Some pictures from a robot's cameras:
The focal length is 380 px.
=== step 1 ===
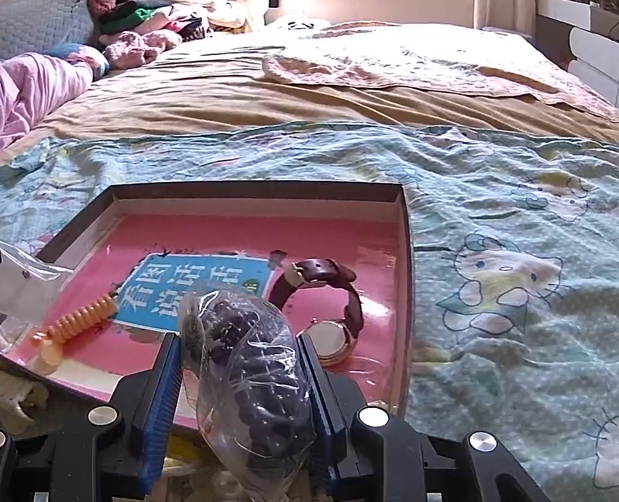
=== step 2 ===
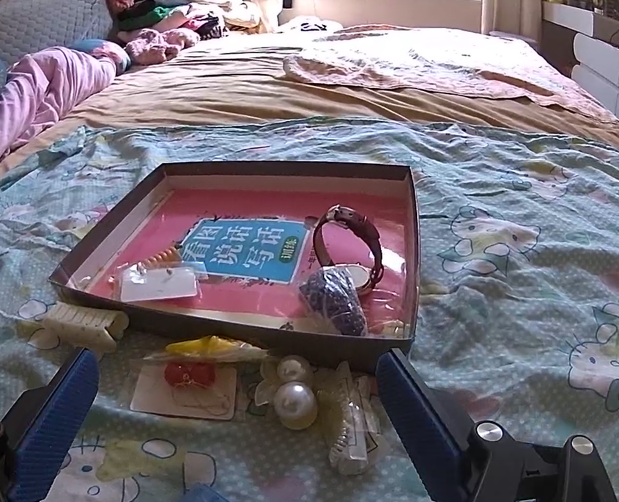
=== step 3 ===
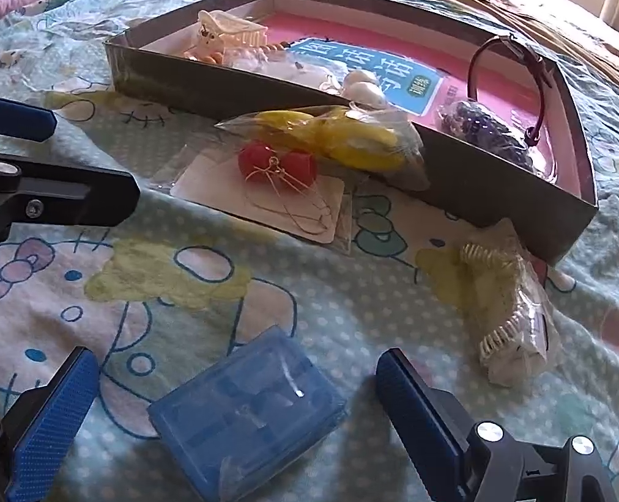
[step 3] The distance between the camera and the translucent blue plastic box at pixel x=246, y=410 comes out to 81 mm.
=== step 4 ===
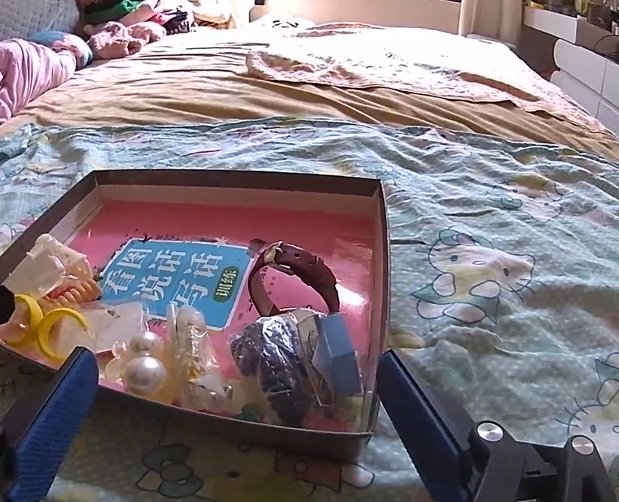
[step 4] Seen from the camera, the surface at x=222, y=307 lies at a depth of 255 mm.
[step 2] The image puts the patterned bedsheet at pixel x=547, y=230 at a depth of 331 mm.
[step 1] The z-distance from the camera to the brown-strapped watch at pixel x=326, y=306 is 257 mm.
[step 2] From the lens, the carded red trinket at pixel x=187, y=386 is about 225 mm away.
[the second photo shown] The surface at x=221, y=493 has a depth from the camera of 175 mm.
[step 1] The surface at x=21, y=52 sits 1209 mm from the camera.
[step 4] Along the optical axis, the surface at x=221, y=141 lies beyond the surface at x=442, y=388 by 295 mm.
